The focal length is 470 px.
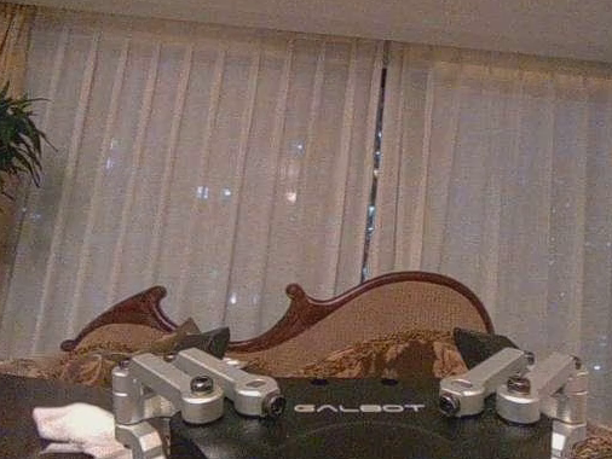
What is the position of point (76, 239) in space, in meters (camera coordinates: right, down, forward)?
(-1.264, 0.056, 2.643)

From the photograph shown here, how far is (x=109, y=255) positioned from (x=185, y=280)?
45.1 centimetres

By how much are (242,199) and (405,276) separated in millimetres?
1079

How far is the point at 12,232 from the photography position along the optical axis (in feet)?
8.755

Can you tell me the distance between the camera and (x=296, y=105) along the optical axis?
266.4 cm

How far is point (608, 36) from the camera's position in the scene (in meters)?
2.181

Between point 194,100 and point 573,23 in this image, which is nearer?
point 573,23

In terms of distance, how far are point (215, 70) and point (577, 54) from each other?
195.7 cm

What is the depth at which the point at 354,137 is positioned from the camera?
263.5cm

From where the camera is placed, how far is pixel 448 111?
2.653 metres

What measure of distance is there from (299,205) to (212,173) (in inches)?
20.40

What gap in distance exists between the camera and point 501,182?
2.573m

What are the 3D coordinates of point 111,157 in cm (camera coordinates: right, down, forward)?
(-109.1, -40.6, 268.9)

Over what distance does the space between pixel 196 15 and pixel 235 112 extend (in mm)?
548

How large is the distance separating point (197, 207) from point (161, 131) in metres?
0.493

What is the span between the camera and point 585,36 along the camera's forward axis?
2.210 m

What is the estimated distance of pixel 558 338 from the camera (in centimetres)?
243.2

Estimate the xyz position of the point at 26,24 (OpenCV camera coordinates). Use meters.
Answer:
(-1.598, -1.173, 2.722)

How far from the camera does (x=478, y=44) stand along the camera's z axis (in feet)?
8.031

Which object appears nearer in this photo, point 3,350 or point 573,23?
point 573,23
